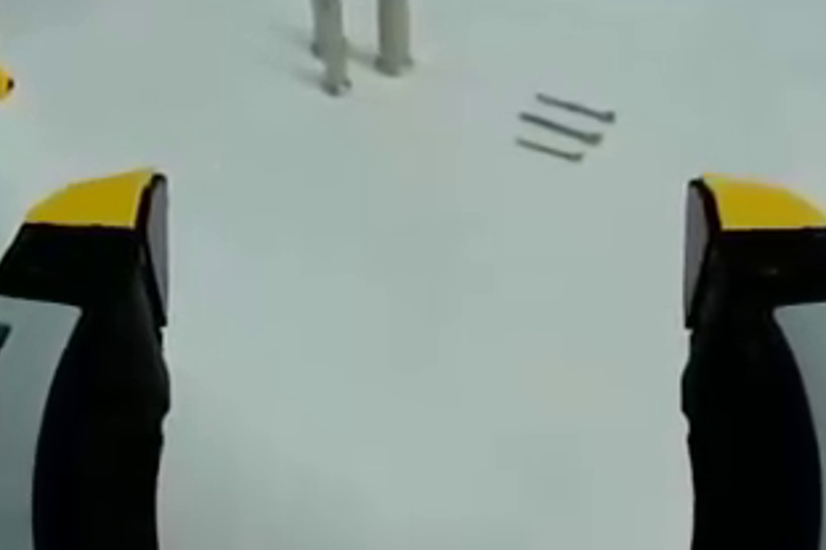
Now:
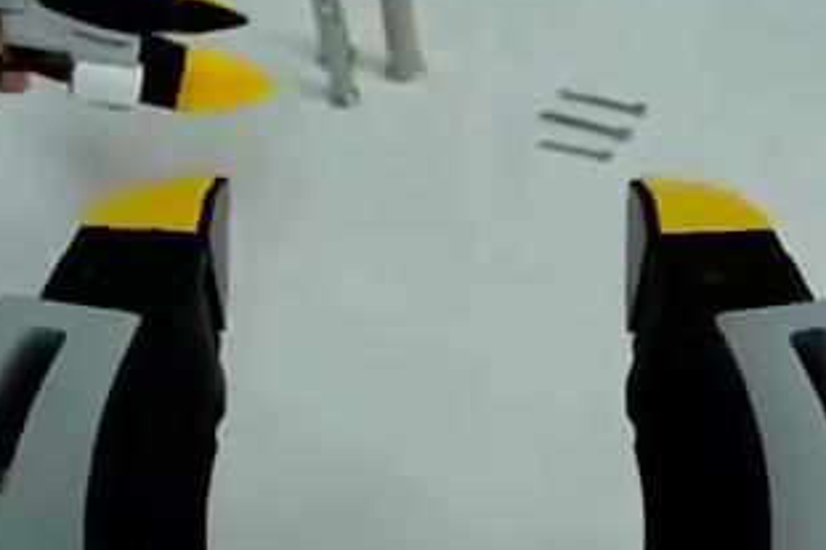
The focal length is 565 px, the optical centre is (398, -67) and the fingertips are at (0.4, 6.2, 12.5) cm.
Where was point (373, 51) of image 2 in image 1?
[364, 45]
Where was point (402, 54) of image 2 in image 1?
[392, 49]
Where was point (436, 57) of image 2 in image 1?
[424, 54]
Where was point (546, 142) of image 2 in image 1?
[523, 142]
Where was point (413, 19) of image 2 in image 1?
[407, 18]
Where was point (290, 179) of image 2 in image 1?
[280, 163]
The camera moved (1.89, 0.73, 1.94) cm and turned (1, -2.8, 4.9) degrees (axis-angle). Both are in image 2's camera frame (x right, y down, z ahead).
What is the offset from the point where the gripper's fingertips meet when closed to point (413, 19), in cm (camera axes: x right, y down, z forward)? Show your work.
Match in image 1: (407, 18)
Lens distortion: small
Without the rotation = (407, 18) rotated by (-1, 2.8, -4.9) degrees = (442, 26)
Disparity in x = 442 - 413 = 29 px
Pixels from centre = 442 - 398 = 44 px
Depth = (focal length * move right - pixels from centre * move ahead) / disparity = (565 * 1.89 - 44 * 1.94) / 29 = (1067.85 - 85.36) / 29 = 982.49 / 29 = 33.9 cm
Right of the camera = (x - centre x) * depth / focal length = (413 - 398) * 33.9 / 565 = 0.9 cm
Down from the camera = (y - centre y) * depth / focal length = (19 - (-67)) * 33.9 / 565 = 5.2 cm
From the fingertips = (right, down, depth) - fingertips = (0.9, 5.2, 33.9) - (0.4, 6.2, 12.5) = (0.5, -1.0, 21.4) cm
Between the fingers? no
